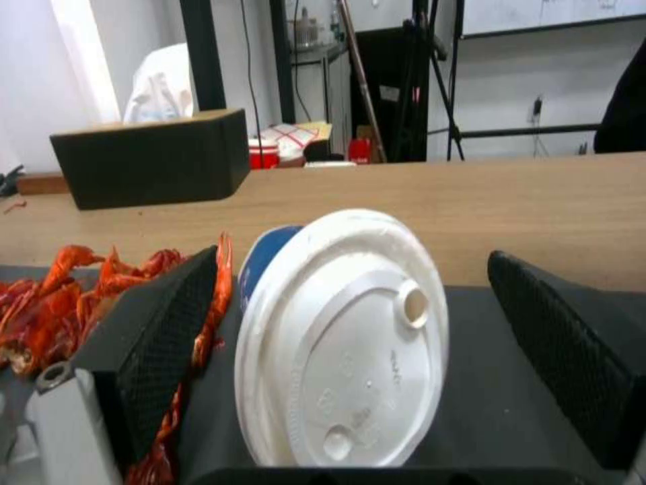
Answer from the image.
Question: Find the real distance, not the image one, between the point at (x=505, y=366) and the point at (x=35, y=298). Tell me briefly.
Answer: approx 30 cm

Question: Find the real distance, not the image one, between the point at (x=311, y=100) and the blue paper cup at (x=340, y=343). Tell me briefly.
Answer: approx 149 cm

Question: Find the real distance, not the image one, between the point at (x=298, y=408) and the point at (x=71, y=379). Tell me briefly.
Answer: approx 7 cm

Question: Find the real distance, not the image one, between the point at (x=306, y=242) and the point at (x=316, y=190). Tell me briefly.
Answer: approx 31 cm

Question: Say the depth of the blue paper cup at (x=340, y=343). Tell me briefly.
Answer: 12 cm, roughly.

Question: how far away is the point at (x=316, y=190) from the camera in this shot
Tell me briefly.
Answer: That's 42 cm.

